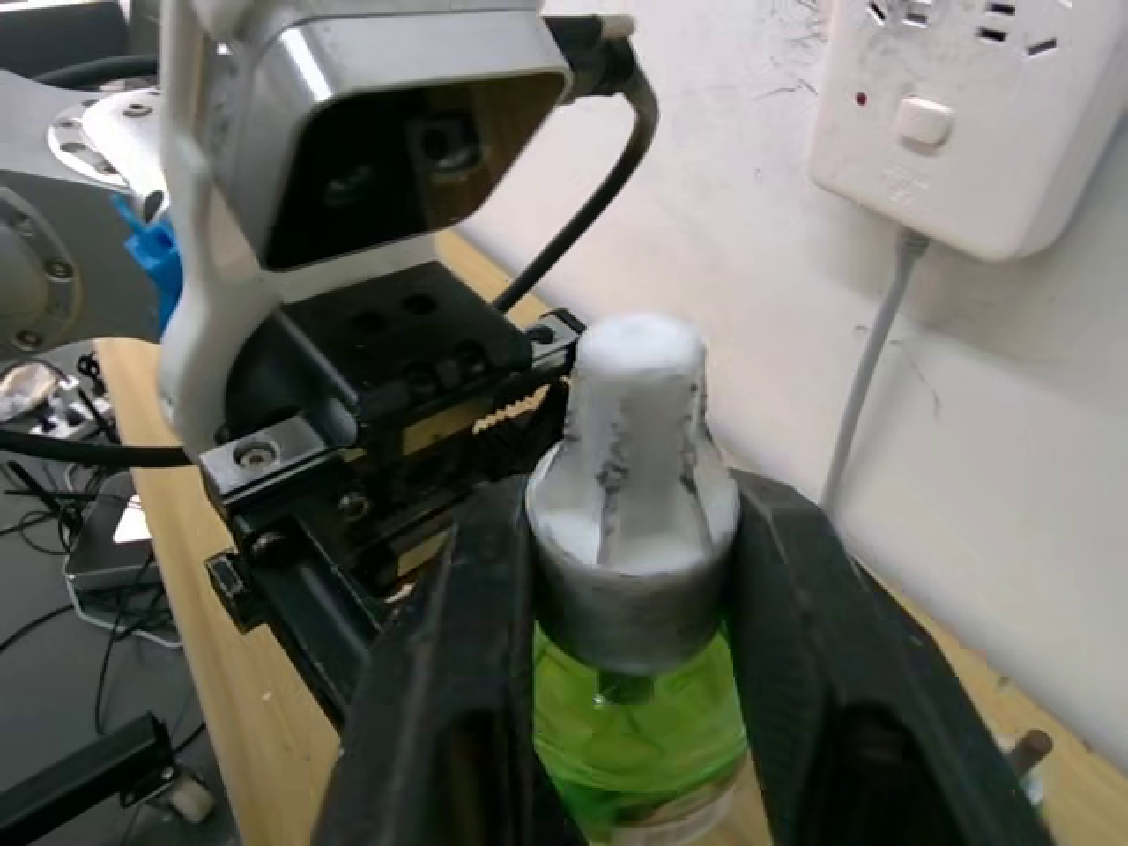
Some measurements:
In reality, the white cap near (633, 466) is 2.5 centimeters wide.
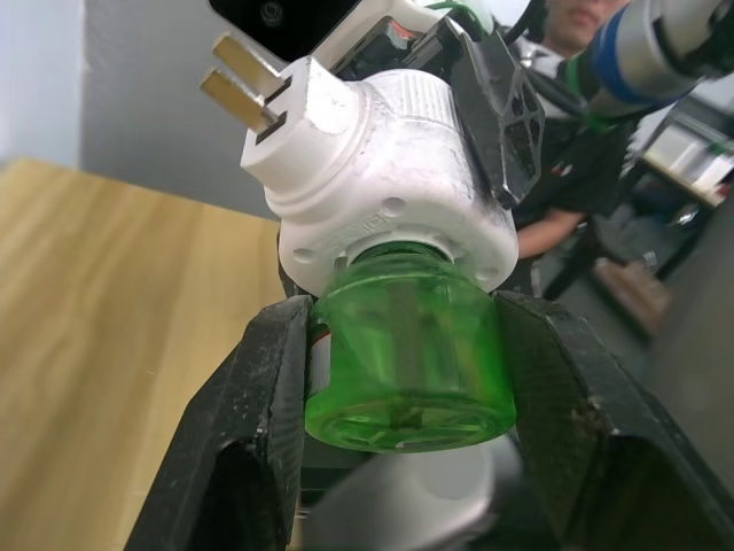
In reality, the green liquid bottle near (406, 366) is 3.3 centimeters wide.
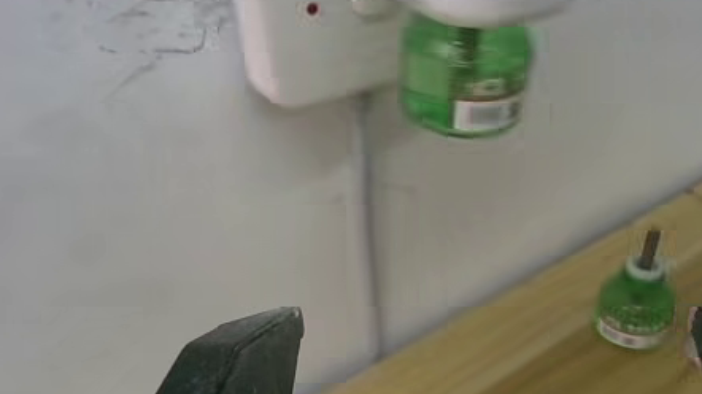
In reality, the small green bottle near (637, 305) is 4.0 centimeters wide.
